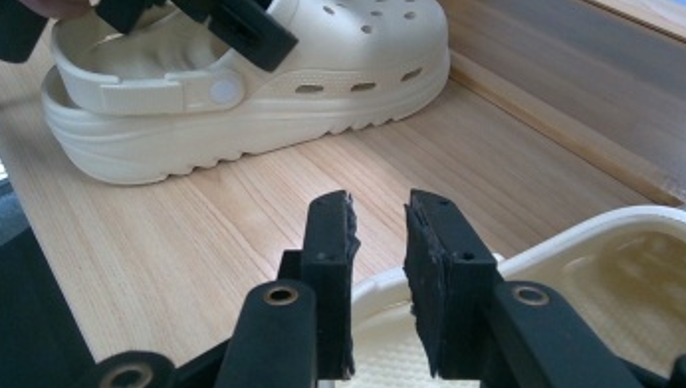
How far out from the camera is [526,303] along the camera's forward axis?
2.72 inches

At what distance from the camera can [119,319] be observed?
20.7 cm

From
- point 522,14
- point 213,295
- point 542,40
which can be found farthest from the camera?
point 522,14

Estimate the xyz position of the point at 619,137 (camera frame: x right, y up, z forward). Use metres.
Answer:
(0.194, 0.040, 0.301)

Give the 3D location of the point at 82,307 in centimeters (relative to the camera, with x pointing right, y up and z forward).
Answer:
(-12.9, -5.6, 21.0)

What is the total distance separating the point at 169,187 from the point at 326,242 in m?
0.21

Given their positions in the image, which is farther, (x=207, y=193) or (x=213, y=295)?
(x=207, y=193)

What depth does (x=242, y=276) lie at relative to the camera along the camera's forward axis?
0.22 m

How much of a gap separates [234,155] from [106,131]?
0.237 feet

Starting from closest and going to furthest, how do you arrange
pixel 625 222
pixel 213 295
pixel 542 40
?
pixel 625 222
pixel 213 295
pixel 542 40

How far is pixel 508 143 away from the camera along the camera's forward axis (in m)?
0.30

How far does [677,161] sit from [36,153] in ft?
1.39

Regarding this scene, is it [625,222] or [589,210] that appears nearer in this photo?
[625,222]

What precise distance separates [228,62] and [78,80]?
0.07m

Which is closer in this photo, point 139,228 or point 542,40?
point 139,228

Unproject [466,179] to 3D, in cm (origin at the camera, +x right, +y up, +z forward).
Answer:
(7.9, 0.9, 27.4)

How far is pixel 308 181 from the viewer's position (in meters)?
0.27

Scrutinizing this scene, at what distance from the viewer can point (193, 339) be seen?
202 mm

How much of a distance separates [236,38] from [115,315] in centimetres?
14.8

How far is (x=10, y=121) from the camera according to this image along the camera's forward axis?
296 mm

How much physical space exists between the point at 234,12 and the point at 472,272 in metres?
0.18

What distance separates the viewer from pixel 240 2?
202 mm

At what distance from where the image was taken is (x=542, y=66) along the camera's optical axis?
35.5 cm
